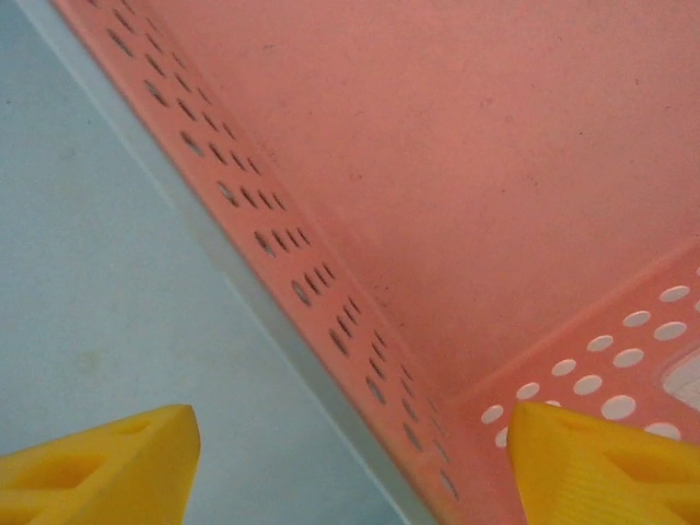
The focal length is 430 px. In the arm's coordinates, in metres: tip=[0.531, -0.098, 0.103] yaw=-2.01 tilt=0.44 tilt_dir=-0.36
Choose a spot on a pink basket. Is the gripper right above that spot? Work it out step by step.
Pink basket: at (455, 183)
Going straight down, the gripper lands at: (351, 426)
Offset right in the image ~ 0.038 m
Offset up in the image ~ 0.064 m
Image right, in the arm's axes = (cos(yaw), sin(yaw)) = (cos(-2.01), sin(-2.01)) = (-0.425, -0.905)
Image up, in the arm's axes = (-sin(yaw), cos(yaw)) = (0.905, -0.425)
Move = offset right * image right + offset up * image up = 0.038 * (-0.425, -0.905) + 0.064 * (0.905, -0.425) = (0.042, -0.062) m
New position = tip + move = (0.531, -0.098) + (0.042, -0.062) = (0.573, -0.160) m
Length of the move = sqrt(0.042**2 + (-0.062)**2) = 0.075 m
Lined up (within 0.02 m)? 0.075 >= 0.02, so no
